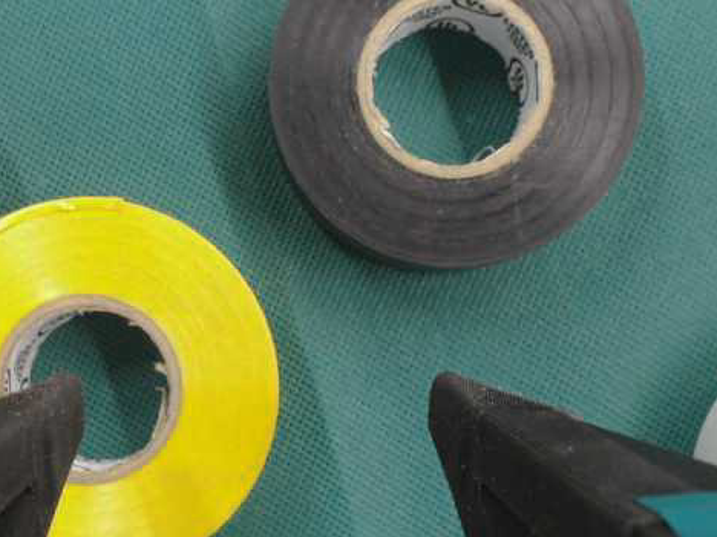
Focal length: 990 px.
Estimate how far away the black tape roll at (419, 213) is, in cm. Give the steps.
Actual span ≈ 6.7 cm
Edge pixels: (276, 134), (635, 134)
Span in the image = 635 - 276 = 359 px
Distance = focal length · actual span / span in the image = 990 · 6.7 / 359 = 18.5 cm
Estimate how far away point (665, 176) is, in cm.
20.5
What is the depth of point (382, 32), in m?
0.188
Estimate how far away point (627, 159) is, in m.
0.206
